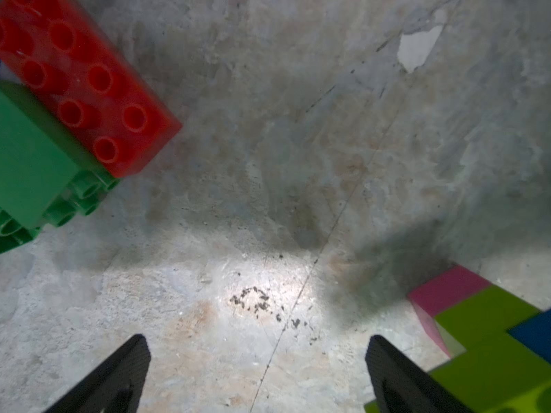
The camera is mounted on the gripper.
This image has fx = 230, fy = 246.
Which is closer: the red brick at 80,85, the pink brick at 445,290? -> the red brick
what is distance of the point at 516,180 to the camera
Report lengths in centimetres. -> 12.8 cm
What's the camera's distance to the point at 124,182? Report lengths in centimetres. -> 10.8 cm
For the point at 502,306 and the point at 341,379, whose distance to the camera is larger? -> the point at 341,379
